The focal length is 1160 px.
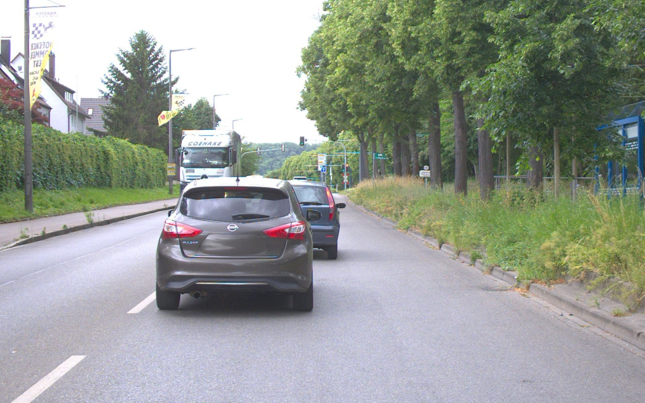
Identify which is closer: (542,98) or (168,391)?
(168,391)

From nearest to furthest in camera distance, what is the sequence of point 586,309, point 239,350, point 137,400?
1. point 137,400
2. point 239,350
3. point 586,309

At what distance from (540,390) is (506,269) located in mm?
10195

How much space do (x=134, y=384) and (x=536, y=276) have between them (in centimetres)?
875

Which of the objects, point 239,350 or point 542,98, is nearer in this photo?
point 239,350

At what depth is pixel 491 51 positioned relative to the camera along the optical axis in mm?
29214

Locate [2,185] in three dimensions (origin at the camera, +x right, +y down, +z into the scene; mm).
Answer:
(-11869, -598, 43060)

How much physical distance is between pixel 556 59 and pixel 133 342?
1442 centimetres

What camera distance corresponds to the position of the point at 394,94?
49.8 m

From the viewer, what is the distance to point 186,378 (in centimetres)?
895

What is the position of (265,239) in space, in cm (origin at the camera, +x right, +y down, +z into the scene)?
(-61, 40, 1234)

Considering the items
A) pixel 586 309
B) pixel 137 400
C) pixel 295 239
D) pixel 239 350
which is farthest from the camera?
pixel 586 309

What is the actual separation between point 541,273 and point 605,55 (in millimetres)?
8154

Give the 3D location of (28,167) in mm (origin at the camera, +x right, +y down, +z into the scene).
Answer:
(-12162, -1405, 47943)

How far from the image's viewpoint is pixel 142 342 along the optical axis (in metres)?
10.8

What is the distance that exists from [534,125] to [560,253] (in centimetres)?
745

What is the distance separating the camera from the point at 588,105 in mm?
23062

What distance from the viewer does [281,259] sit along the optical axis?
12354 millimetres

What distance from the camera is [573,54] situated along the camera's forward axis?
2202cm

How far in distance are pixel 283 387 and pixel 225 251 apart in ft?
12.8

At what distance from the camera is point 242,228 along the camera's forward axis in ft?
40.8

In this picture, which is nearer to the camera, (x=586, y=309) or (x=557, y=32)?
(x=586, y=309)

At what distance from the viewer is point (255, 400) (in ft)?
27.1
